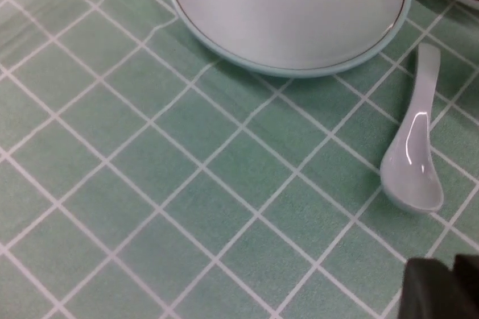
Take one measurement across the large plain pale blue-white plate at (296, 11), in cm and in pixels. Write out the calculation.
Real size ≈ 16.5 cm
Edges: (177, 12), (407, 12)
Apparent size = 407 - 177 = 230 px
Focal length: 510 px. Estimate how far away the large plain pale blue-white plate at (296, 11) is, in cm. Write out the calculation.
Distance = focal length · real size / apparent size = 510 · 16.5 / 230 = 36.6 cm
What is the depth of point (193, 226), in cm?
32.1
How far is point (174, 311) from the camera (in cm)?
30.0
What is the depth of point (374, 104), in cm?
36.7
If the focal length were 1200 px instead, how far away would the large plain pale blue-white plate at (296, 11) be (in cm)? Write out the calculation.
Distance = focal length · real size / apparent size = 1200 · 16.5 / 230 = 86.1 cm
